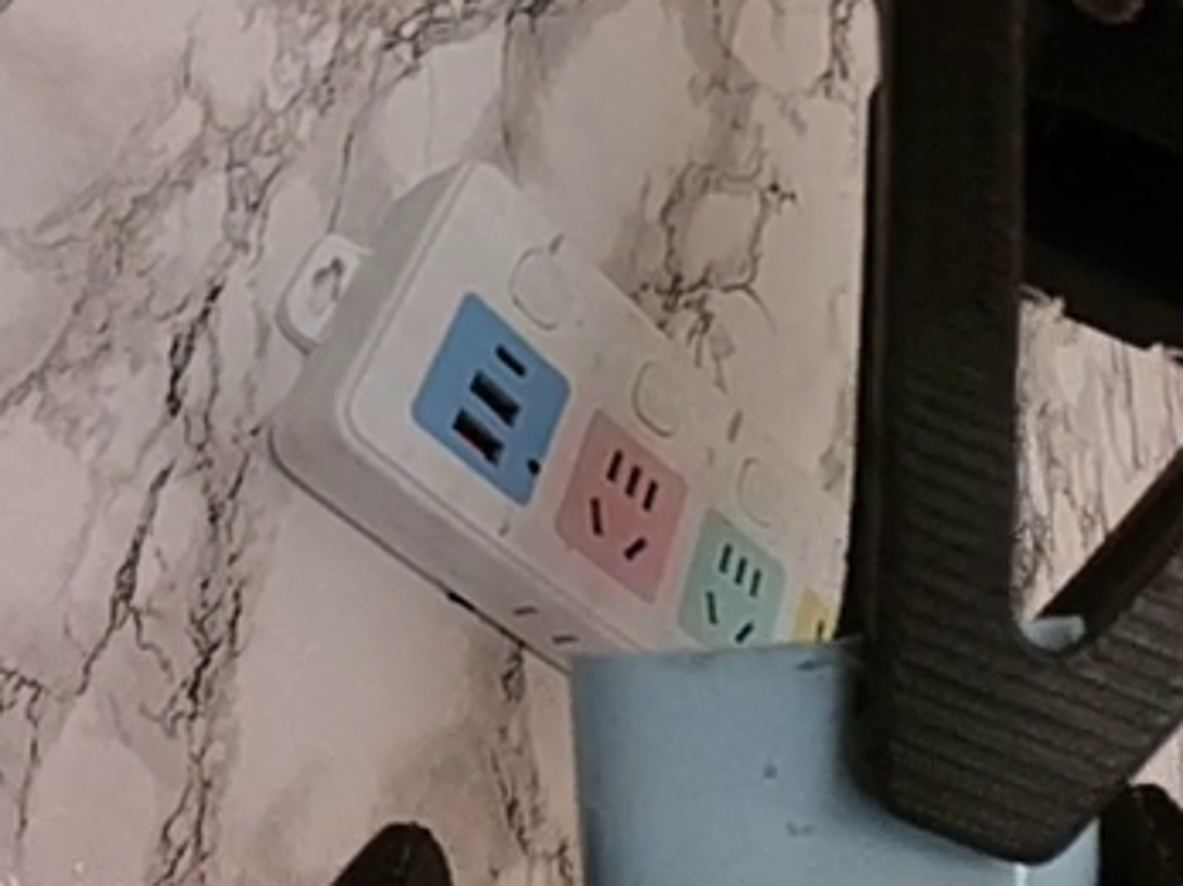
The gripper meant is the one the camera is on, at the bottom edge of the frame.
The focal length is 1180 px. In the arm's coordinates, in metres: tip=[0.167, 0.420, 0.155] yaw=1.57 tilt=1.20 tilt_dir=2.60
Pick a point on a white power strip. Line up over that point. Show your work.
White power strip: pixel (496, 414)
Where the gripper would land: (748, 879)
Gap right in the picture ≈ 0.063 m, ignoring height (the point only appears left of the landing spot because of the viewpoint)
Gap up in the picture ≈ 0.088 m
Picture right, in the arm's axes = (cos(yaw), sin(yaw)) = (cos(1.57), sin(1.57)) = (0.001, 1.000)
Picture up, in the arm's axes = (-sin(yaw), cos(yaw)) = (-1.000, 0.001)
Move = gap right × picture right + gap up × picture up = 0.063 × (0.001, 1.000) + 0.088 × (-1.000, 0.001) = (-0.088, 0.063) m
Target = tip + move = (0.167, 0.420) + (-0.088, 0.063) = (0.079, 0.483) m
Length of the move = √((-0.088)² + 0.063²) = 0.108 m
Lined up to begin with (within 0.02 m)? 0.108 ≥ 0.02, so no
